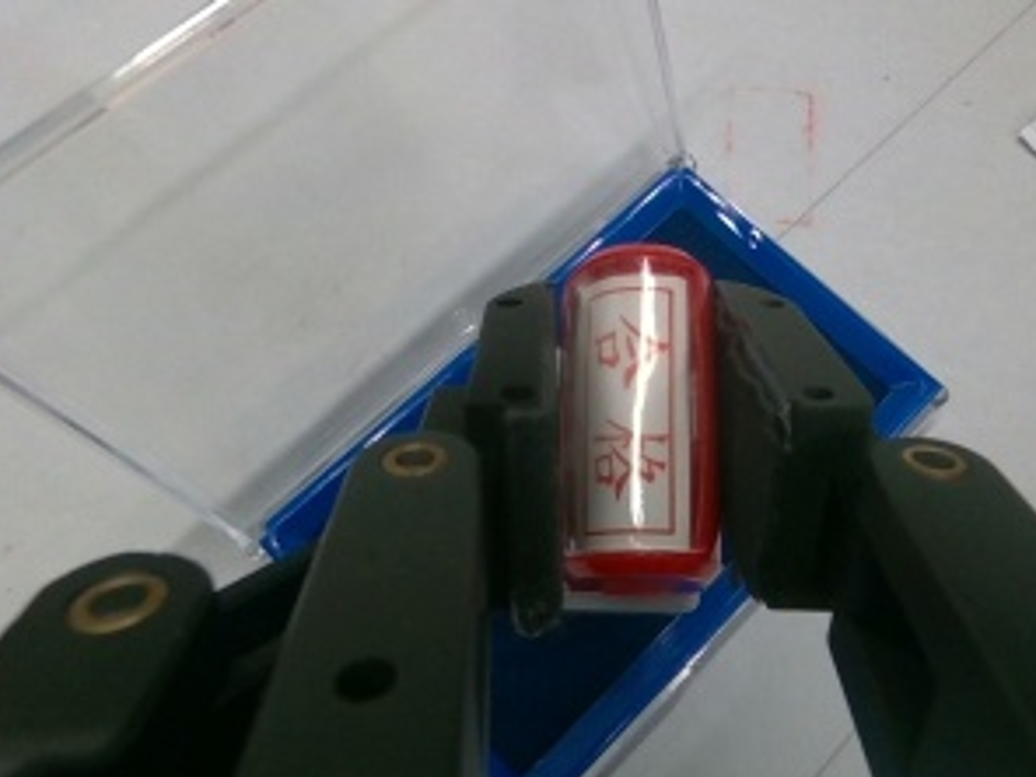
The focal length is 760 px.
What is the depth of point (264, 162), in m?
0.205
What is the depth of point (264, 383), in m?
0.188
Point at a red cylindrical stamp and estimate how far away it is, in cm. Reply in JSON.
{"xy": [635, 421], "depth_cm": 10.2}
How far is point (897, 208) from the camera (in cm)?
20.3
